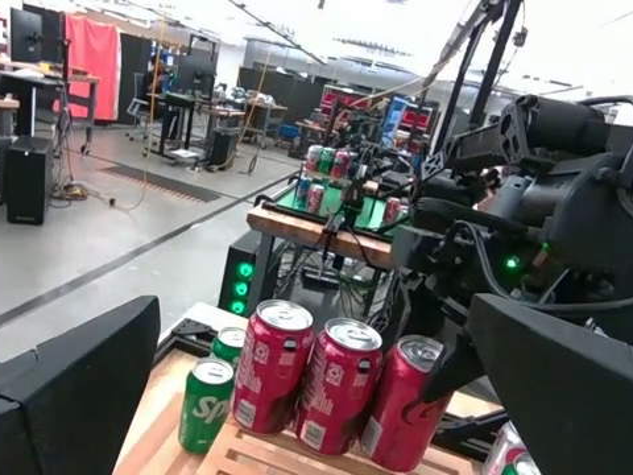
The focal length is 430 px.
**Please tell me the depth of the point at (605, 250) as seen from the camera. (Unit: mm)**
Close to 306 mm.

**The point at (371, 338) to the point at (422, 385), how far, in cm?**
They're about 6.0 cm apart.

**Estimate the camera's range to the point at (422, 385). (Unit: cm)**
38.1 cm.

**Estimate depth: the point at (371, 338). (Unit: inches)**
Estimated at 16.0 in.

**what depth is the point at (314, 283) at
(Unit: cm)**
That's 287.0 cm.

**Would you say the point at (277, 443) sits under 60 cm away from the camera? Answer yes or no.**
Yes

